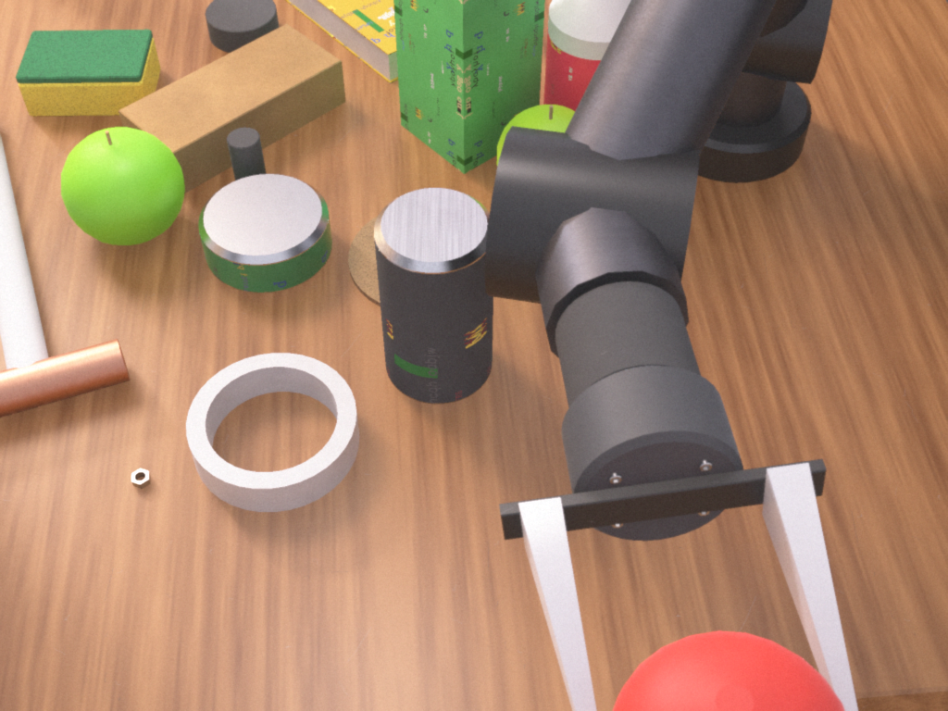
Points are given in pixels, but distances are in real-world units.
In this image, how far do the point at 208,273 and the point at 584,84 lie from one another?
286 millimetres

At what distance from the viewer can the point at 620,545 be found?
0.658 metres

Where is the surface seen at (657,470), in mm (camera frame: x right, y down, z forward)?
(69, 43, 445)

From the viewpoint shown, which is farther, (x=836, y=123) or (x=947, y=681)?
(x=836, y=123)

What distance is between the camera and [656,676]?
365mm

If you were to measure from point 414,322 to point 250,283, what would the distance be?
0.156 metres

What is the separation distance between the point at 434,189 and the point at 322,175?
211 mm

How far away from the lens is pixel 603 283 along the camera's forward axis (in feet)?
1.651

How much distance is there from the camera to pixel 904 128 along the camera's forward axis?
88.7cm

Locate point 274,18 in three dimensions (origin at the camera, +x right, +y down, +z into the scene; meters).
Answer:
(-0.158, -0.268, 0.944)

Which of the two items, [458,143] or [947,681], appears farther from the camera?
[458,143]

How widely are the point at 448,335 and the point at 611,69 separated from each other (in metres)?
0.185

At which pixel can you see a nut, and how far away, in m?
(141,474), 0.685 m

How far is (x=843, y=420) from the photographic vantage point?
71.3cm

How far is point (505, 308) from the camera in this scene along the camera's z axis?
30.35 inches

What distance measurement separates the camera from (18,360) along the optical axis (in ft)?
2.330

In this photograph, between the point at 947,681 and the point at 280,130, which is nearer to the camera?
the point at 947,681

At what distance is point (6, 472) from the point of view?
27.12 inches
